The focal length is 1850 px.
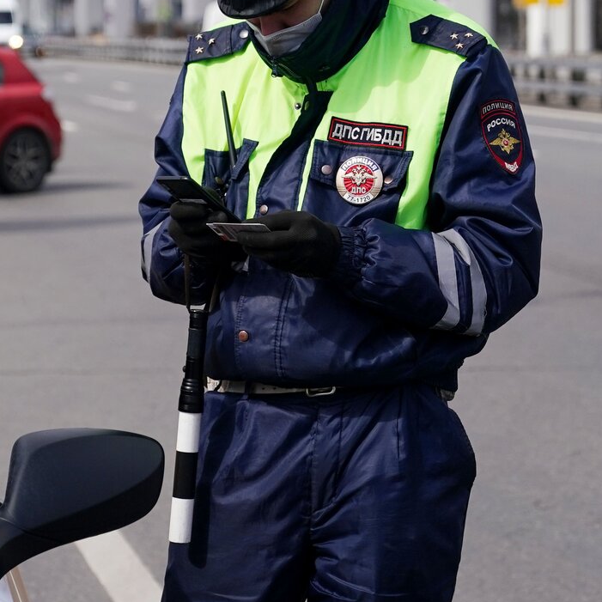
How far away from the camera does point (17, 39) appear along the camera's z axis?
183 ft

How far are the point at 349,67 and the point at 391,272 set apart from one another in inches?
14.8

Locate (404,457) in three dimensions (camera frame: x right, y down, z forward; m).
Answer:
(0.16, 0.24, 2.87)

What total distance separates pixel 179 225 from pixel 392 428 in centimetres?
46

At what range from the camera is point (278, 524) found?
2.90m

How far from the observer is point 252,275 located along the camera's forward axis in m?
2.90

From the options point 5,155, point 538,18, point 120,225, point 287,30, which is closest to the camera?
point 287,30

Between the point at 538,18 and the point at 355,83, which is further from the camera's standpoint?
the point at 538,18

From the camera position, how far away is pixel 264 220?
8.93ft

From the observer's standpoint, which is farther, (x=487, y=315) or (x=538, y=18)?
(x=538, y=18)

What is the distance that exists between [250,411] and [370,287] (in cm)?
31

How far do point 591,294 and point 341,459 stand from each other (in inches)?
338

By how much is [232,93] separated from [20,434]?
15.5 ft

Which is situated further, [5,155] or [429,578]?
[5,155]

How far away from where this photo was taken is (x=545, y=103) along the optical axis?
1389 inches

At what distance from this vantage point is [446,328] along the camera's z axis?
9.36ft

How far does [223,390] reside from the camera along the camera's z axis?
2.96m

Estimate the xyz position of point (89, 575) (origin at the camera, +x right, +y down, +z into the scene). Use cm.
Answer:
(-65, 84, 563)

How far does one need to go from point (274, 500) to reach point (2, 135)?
51.5 feet

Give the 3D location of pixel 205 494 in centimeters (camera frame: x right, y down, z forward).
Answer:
(-15, 31, 295)

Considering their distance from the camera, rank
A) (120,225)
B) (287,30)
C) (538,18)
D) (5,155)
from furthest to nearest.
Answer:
(538,18) → (5,155) → (120,225) → (287,30)

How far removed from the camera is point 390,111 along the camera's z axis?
2.88m

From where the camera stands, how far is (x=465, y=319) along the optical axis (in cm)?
284
